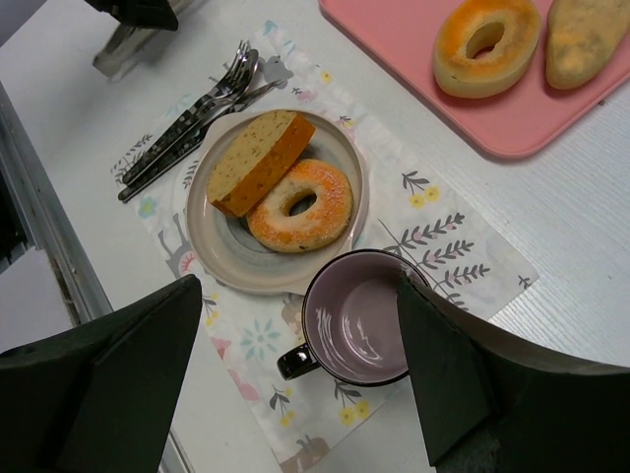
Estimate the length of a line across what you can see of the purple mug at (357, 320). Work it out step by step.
Real span ≈ 8.6 cm
Opposite edges: (348, 382), (369, 250)
Span in pixels = √((369 − 348)² + (382 − 250)²) = 134 px
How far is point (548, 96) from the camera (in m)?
0.33
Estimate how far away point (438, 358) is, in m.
0.10
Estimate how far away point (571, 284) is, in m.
0.29
